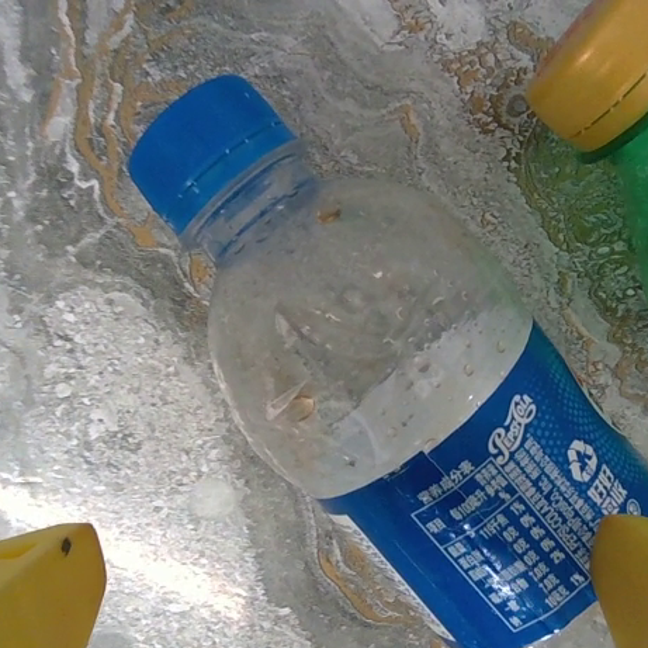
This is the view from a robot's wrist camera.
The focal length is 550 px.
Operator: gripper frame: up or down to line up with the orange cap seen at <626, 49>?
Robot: Up.
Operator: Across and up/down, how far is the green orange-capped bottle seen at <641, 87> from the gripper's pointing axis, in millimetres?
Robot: Right 51 millimetres, up 71 millimetres.
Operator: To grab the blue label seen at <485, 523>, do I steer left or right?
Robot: Right.
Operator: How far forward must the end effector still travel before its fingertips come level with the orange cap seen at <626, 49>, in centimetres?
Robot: About 3.6 centimetres.
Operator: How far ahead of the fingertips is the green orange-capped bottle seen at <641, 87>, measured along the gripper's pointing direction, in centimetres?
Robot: About 3.5 centimetres.
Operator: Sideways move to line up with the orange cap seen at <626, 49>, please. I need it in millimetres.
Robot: Right 48 millimetres.
